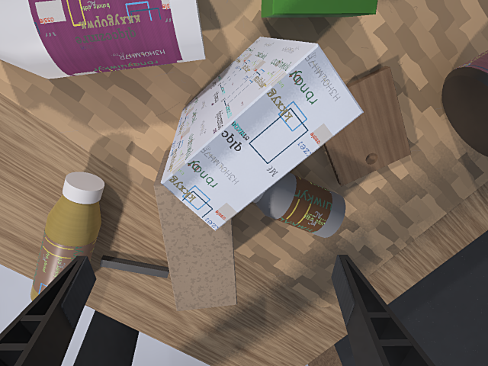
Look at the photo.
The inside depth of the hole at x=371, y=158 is 4 mm.
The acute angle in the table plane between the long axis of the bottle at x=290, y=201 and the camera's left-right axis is 27 deg.
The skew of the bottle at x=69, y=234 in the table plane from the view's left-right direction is 66 deg.
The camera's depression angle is 64 deg.
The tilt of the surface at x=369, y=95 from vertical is 90 deg.
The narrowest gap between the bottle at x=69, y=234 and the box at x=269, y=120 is 93 mm.
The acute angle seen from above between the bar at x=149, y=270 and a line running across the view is 19 deg.
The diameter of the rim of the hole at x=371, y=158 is 12 mm.
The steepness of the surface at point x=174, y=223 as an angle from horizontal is 0 deg.
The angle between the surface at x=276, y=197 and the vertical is 60 deg.
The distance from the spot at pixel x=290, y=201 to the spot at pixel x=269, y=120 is 147 mm.
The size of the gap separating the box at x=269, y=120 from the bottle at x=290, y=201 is 40 mm.
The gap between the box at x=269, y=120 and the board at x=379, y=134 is 35 mm.
